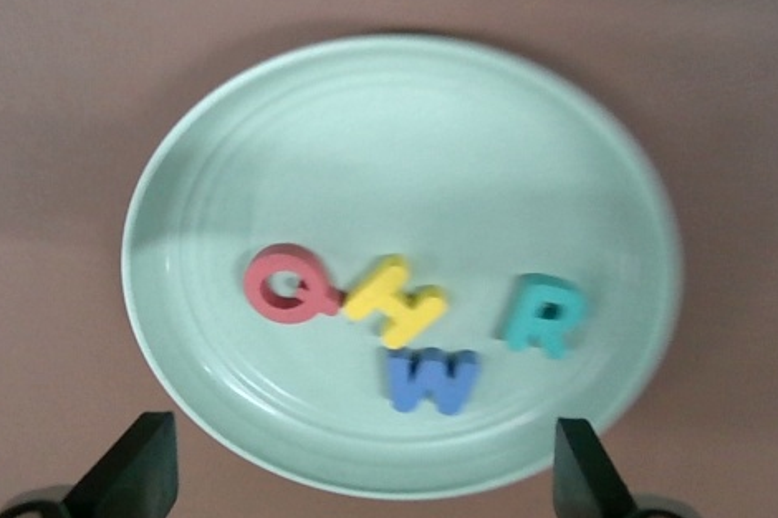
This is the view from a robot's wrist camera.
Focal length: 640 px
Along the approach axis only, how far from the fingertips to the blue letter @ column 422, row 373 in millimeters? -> 103 millimetres
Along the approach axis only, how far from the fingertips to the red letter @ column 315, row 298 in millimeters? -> 91 millimetres
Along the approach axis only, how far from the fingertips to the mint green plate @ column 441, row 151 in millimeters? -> 76 millimetres
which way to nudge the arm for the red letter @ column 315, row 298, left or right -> left
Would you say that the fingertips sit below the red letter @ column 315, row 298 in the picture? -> yes
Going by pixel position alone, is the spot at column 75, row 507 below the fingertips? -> yes
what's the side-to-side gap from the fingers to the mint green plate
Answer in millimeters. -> right by 22 millimetres
